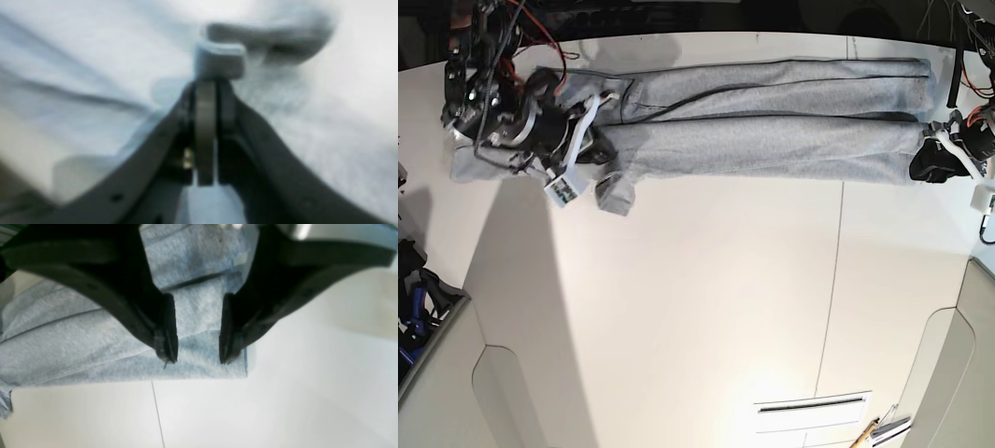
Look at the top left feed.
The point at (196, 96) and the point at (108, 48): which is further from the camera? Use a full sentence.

Of the point at (196, 96) and the point at (108, 48), the more remote from the camera is the point at (108, 48).

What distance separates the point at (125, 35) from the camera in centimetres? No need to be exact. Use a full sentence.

The camera's distance to the point at (125, 35) comes out to 19 cm.

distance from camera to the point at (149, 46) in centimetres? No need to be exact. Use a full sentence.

The depth at the point at (149, 46) is 18 cm.

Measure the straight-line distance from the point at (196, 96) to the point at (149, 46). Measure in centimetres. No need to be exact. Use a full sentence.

From the point at (196, 96) to the point at (149, 46) it is 10 cm.

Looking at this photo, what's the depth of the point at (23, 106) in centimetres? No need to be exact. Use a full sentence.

The photo places the point at (23, 106) at a depth of 20 cm.

